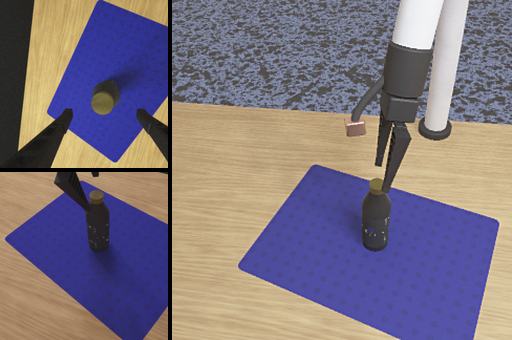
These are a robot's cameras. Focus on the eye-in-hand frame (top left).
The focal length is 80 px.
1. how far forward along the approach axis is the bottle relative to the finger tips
Around 13 millimeters
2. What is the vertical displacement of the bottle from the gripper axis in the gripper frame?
Up by 12 millimeters
